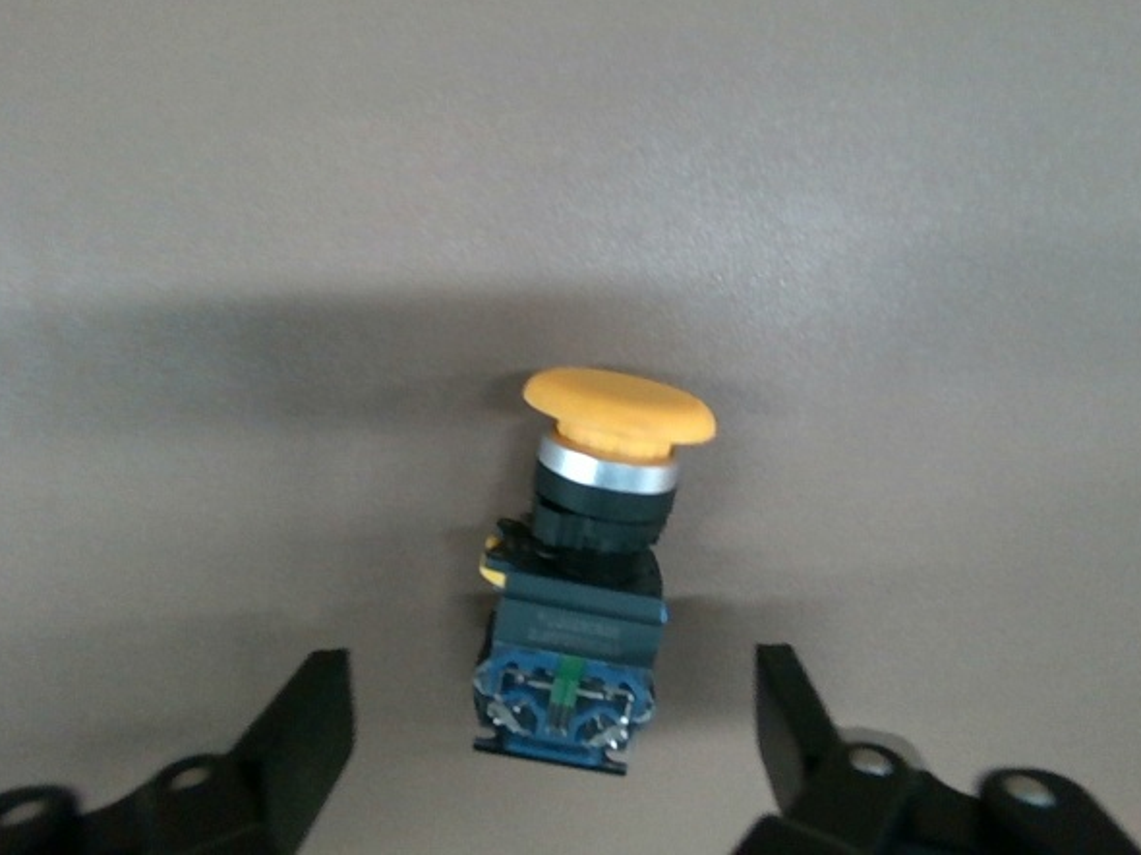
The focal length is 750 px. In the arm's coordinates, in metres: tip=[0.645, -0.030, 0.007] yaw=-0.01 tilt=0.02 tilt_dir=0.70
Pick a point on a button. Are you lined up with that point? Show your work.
Button: at (583, 565)
Going straight down, the gripper lands at: (552, 666)
Error right in the picture ≈ 0.008 m
Error up in the picture ≈ 0.027 m
Picture right, in the arm's axes = (cos(yaw), sin(yaw)) = (cos(-0.01), sin(-0.01)) = (1.000, -0.010)
Picture up, in the arm's axes = (-sin(yaw), cos(yaw)) = (0.010, 1.000)
Move = error right × picture right + error up × picture up = 0.008 × (1.000, -0.010) + 0.027 × (0.010, 1.000) = (0.008, 0.027) m
Goal = tip + move = (0.645, -0.030) + (0.008, 0.027) = (0.653, -0.003) m
Length of the move = √(0.008² + 0.027²) = 0.028 m
Lined up (within 0.02 m)? 0.028 ≥ 0.02, so no
